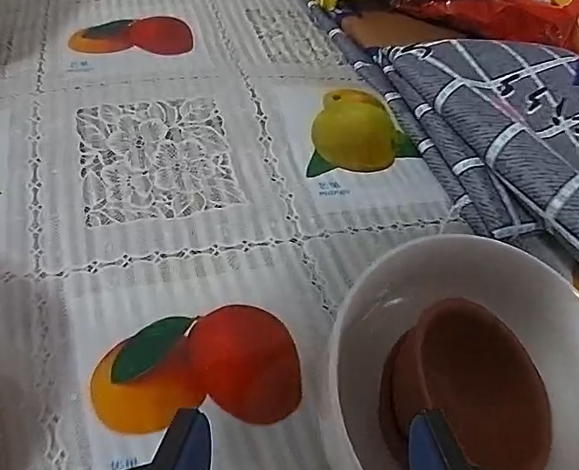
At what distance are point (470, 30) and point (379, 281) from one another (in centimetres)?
31.2

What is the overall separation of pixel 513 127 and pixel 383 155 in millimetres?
79

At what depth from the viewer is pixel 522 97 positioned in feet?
1.013

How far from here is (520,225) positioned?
0.262 m

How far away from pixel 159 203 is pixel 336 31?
0.661ft

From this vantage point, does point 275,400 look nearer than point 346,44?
Yes

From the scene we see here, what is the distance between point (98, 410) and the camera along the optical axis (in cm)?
18.5

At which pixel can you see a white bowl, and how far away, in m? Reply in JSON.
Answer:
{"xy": [494, 274], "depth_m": 0.199}

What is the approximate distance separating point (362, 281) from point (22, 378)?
134 mm

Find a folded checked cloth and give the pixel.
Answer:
[564, 152]

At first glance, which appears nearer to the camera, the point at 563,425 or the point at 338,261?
the point at 563,425

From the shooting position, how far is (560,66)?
326 millimetres

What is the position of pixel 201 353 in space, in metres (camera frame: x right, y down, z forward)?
(-0.035, 0.047, 0.207)

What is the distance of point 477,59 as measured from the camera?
315 millimetres

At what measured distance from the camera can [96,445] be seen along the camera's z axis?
6.98 inches

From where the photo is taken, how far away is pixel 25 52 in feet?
0.999

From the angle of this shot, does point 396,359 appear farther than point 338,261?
No

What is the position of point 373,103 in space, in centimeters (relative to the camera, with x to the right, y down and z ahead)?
(5.1, -8.1, 32.0)

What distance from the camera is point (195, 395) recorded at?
19.7 cm
